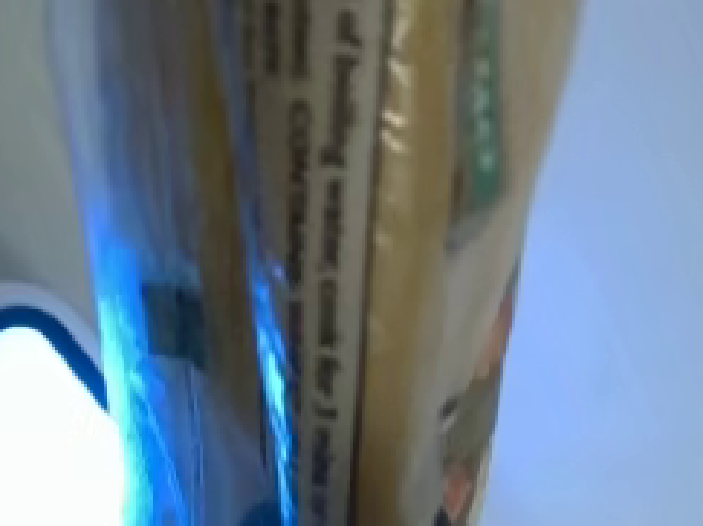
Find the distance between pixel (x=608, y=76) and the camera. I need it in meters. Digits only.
0.238

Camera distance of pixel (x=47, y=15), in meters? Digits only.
0.276

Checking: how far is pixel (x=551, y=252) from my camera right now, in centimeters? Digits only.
26.1

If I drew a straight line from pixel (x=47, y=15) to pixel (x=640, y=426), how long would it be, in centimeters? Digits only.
21.2

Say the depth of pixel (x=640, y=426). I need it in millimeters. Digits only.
273

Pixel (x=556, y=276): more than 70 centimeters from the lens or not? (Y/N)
N.

